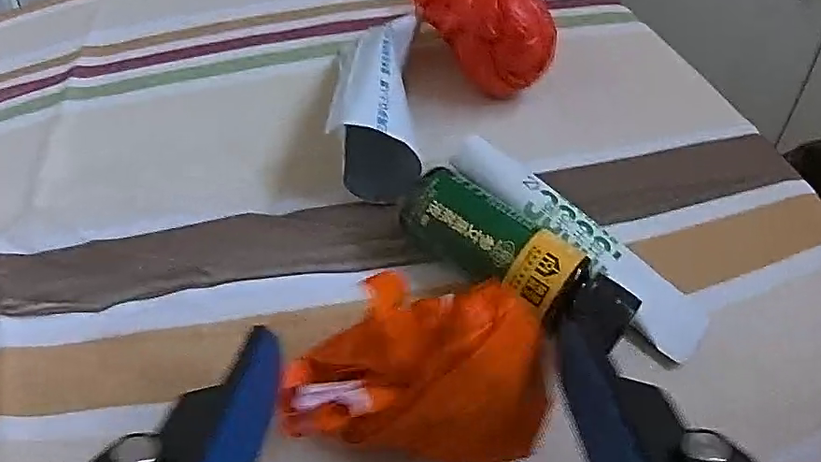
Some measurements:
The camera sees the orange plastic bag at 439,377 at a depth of 10.9 centimeters.
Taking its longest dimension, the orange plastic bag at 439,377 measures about 5.3 centimeters.
